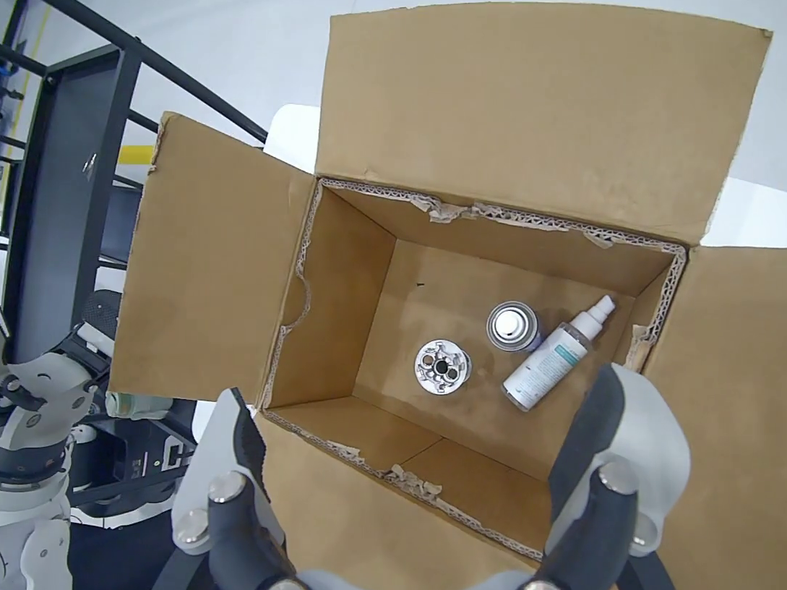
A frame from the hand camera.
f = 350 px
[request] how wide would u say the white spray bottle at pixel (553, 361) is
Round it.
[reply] 0.04 meters.
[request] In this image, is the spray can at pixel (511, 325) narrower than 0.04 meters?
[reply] Nope.
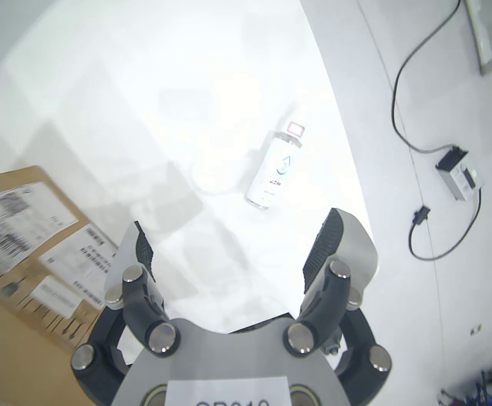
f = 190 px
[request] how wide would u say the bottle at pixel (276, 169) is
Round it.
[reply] 0.04 meters.
